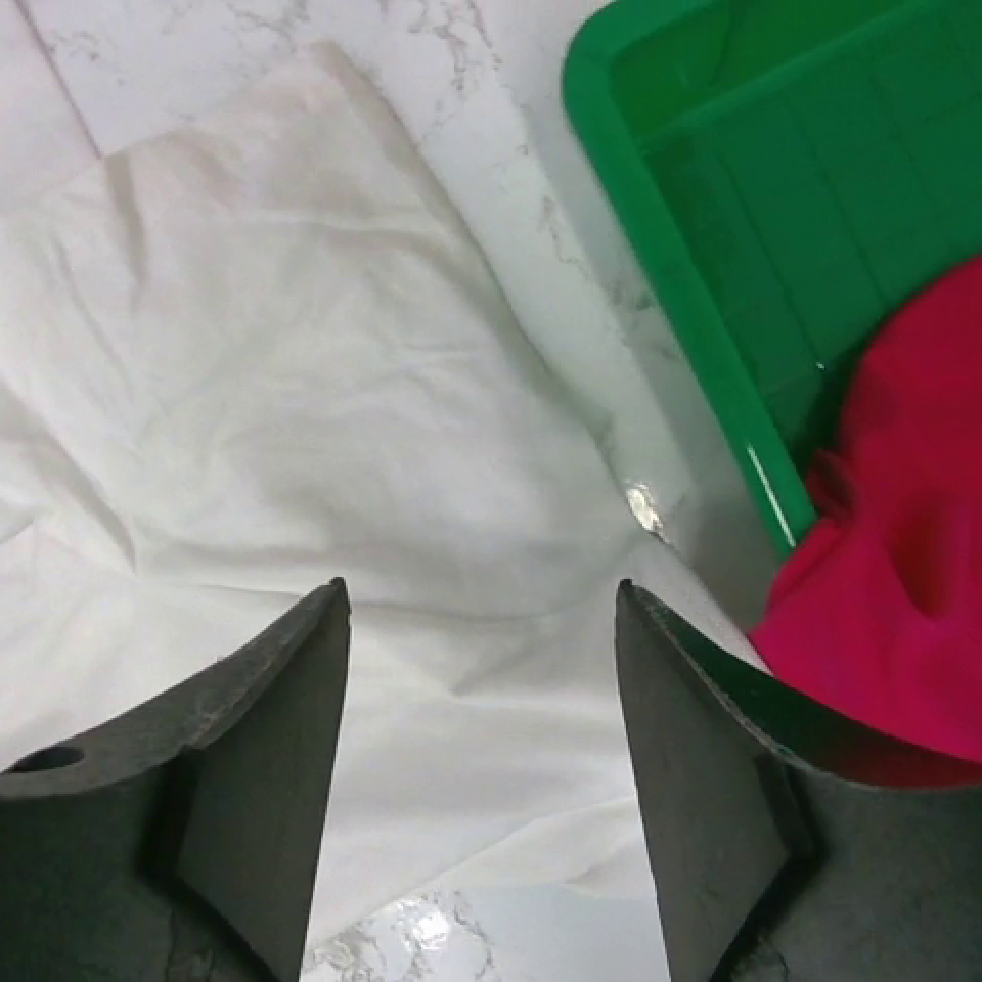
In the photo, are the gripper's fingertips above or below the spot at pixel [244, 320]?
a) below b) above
a
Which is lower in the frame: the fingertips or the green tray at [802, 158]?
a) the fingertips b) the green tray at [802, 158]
a
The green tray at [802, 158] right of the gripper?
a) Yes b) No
a
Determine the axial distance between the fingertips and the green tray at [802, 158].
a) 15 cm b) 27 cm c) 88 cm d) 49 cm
a
